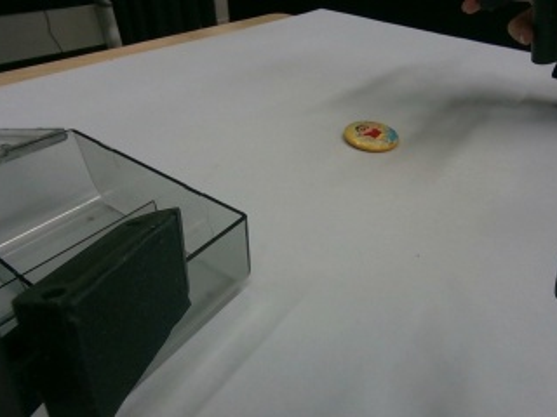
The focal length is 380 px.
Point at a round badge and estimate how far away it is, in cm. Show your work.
Pixel: (369, 136)
Endpoints: (345, 137), (397, 137)
Apparent size = 397 - 345 = 52 px
Physical size ≈ 4.2 cm
Distance = focal length × physical size / apparent size = 380 × 4.2 / 52 = 30.7 cm
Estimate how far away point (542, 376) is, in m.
0.155
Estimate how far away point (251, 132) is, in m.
0.301
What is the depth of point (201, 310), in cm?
15.8
